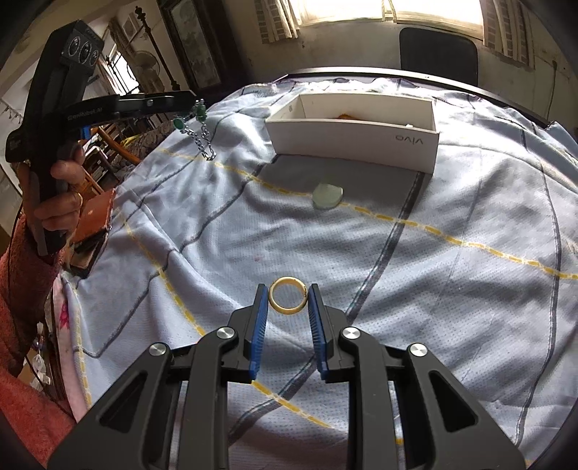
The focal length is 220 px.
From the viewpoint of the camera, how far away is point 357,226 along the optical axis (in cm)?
16.6

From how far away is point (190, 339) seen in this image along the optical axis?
14.2 centimetres

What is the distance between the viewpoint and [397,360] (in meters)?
0.064

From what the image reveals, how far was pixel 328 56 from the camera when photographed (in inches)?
39.93

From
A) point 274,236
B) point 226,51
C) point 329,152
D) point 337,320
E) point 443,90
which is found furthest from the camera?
point 226,51

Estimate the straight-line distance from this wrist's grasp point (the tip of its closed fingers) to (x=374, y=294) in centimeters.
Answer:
5.5

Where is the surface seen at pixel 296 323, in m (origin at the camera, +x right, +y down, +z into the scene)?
(0.006, 0.056, 0.136)

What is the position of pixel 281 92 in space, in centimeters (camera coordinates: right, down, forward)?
(-1.3, -34.4, 44.8)

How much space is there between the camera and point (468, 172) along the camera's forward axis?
15.6 centimetres

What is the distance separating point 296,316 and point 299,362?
0.032 m

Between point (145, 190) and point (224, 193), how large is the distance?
17.4cm

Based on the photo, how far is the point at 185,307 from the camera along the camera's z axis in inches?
6.34

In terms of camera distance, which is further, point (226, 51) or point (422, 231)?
point (226, 51)

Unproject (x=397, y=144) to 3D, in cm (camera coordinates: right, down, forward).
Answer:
(10.1, -8.4, 17.2)

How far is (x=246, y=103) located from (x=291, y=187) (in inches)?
14.88

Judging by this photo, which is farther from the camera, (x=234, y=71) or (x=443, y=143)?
(x=234, y=71)

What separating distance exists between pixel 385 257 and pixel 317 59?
4.810ft

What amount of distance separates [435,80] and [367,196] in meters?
0.465

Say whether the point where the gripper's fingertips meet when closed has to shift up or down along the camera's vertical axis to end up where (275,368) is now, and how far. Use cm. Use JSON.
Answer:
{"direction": "down", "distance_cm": 4.4}

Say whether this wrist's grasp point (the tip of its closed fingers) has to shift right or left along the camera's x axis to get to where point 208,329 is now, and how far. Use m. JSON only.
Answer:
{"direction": "left", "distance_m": 0.058}

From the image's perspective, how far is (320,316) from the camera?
3.51 inches

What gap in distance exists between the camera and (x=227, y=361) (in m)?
0.066

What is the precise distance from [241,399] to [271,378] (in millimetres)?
23

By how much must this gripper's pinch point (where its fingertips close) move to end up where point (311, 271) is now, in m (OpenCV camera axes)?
(0.016, -0.012, 0.026)

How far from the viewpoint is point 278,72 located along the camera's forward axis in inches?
49.81

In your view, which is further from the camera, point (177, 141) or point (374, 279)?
point (177, 141)

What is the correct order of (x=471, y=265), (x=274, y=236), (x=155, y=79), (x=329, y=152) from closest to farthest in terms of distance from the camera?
1. (x=471, y=265)
2. (x=274, y=236)
3. (x=329, y=152)
4. (x=155, y=79)
